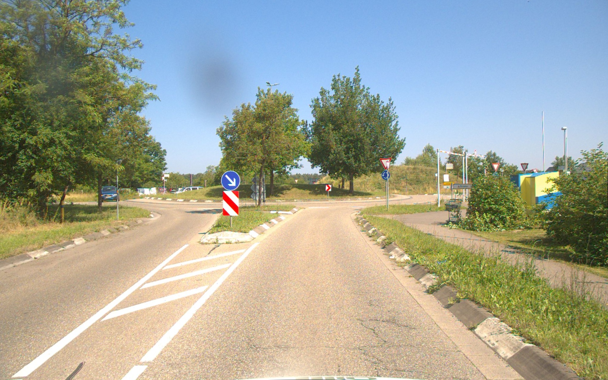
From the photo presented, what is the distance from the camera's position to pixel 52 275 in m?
9.34

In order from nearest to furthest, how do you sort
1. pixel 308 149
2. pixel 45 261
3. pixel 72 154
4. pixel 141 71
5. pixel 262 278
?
pixel 262 278 → pixel 45 261 → pixel 72 154 → pixel 141 71 → pixel 308 149

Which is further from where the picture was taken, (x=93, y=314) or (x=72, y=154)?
(x=72, y=154)

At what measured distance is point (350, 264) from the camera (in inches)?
400

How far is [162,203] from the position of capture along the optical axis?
4363cm

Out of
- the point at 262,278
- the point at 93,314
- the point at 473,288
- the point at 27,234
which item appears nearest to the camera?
the point at 93,314

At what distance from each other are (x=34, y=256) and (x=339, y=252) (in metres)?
7.35

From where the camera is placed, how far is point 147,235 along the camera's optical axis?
17.7 metres

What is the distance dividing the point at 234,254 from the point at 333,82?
135ft

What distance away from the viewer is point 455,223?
76.4 feet

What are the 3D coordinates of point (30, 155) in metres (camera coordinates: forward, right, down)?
(19.34, -10.55, -1.13)

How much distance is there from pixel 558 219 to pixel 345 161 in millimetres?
31073

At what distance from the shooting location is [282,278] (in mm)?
8603

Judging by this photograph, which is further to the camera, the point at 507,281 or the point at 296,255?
the point at 296,255

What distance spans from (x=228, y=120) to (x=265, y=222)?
11.2m

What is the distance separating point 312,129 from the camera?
49197mm

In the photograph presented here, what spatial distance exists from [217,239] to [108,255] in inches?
116

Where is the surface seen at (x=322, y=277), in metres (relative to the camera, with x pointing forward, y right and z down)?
(8.63, 0.23, 1.46)

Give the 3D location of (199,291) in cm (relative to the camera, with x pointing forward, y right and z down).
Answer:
(750, -160, 146)

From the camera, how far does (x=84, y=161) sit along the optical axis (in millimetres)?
22691

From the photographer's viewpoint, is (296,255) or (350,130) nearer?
(296,255)

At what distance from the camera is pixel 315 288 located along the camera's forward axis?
7.70 meters

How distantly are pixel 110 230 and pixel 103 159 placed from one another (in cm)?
370
